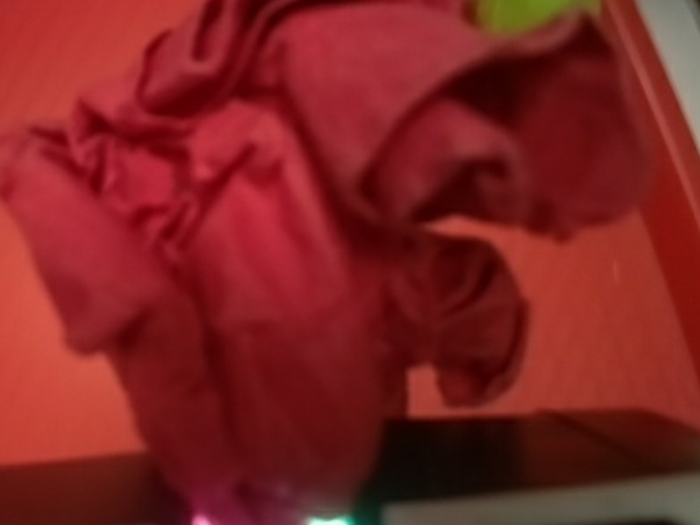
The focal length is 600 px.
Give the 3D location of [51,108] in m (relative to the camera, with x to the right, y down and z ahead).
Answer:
(-0.096, -0.051, 0.183)

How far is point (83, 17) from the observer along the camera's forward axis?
0.616 ft

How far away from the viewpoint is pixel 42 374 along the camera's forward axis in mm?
174

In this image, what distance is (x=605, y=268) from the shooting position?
0.687 feet

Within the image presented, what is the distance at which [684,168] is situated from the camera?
201mm

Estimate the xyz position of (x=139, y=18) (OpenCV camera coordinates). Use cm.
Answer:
(-6.9, -8.1, 19.1)

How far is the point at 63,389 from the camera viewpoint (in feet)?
0.573

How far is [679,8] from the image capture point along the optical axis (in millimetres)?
228

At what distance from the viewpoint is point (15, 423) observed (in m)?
0.171

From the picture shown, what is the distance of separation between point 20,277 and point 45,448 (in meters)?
0.055

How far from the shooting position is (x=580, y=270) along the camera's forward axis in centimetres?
20.8

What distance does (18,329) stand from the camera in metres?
0.174

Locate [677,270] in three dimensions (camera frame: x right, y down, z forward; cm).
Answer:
(11.1, 0.3, 20.9)
